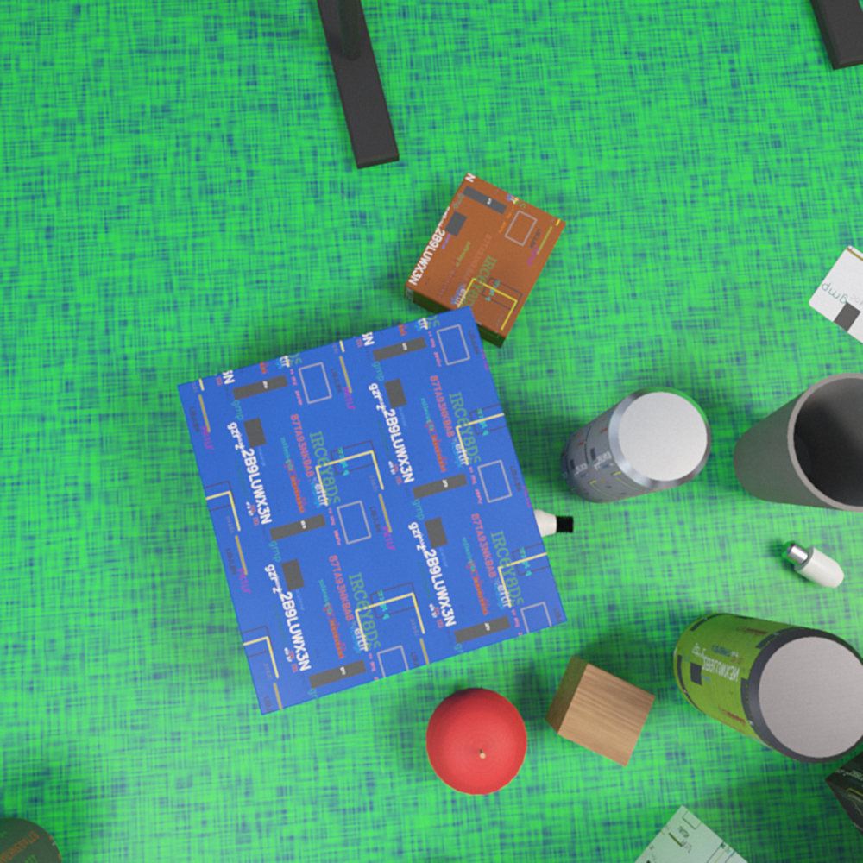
> how far is the spot at pixel (484, 462) from the cup at pixel (815, 449) in real life
Give it in cm. Answer in a sentence.
That's roughly 23.9 centimetres.
> What's the camera depth reading for the can at pixel (637, 447) (cm)? Tell me briefly.
Maybe 41.5 centimetres.
> need distance the box at pixel (368, 508) to the can at pixel (637, 447)
Give it in cm. Answer in a sentence.
They're about 14.7 centimetres apart.
> farther from camera: the box at pixel (368, 508) than the cup at pixel (815, 449)?
No
> How far into the scene is the spot at pixel (824, 564), counting from the camera (cm)? Tell me briefly.
About 52.6 centimetres.
> What's the depth of the spot at pixel (251, 756) in this frame (cm)? Answer in a sentence.
It's roughly 51.3 centimetres from the lens.
